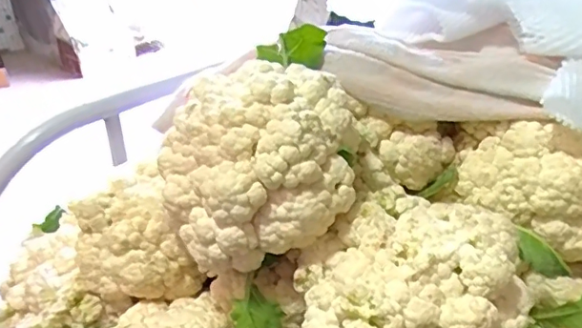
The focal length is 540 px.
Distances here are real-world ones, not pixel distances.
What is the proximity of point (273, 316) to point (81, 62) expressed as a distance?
149.4cm

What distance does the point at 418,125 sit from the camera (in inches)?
20.79

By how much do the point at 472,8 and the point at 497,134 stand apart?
6.32 inches

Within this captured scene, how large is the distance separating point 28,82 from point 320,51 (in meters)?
1.439

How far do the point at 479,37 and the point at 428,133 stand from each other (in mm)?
175

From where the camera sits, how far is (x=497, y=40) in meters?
0.647

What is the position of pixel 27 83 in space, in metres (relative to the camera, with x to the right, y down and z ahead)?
(-0.813, -0.249, 1.674)

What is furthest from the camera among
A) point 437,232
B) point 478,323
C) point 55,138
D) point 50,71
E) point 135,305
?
point 50,71

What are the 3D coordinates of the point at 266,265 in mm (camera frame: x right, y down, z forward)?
(-21, 88, 472)

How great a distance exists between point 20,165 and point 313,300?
1.289 feet

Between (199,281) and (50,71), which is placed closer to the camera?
(199,281)

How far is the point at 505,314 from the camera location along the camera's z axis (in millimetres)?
408

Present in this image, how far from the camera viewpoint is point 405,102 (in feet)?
1.638

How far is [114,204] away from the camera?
19.82 inches

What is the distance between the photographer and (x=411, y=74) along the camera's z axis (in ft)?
1.699

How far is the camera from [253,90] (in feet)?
1.352

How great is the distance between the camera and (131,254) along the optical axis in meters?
0.490

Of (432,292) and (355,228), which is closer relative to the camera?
(432,292)

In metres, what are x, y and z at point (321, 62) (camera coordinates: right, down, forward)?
(0.029, -0.097, 0.516)

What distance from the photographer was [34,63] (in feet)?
5.354

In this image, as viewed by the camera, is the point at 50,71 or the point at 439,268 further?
the point at 50,71

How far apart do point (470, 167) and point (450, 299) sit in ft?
0.567

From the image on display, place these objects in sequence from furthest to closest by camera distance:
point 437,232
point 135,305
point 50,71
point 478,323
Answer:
point 50,71 > point 135,305 > point 437,232 > point 478,323
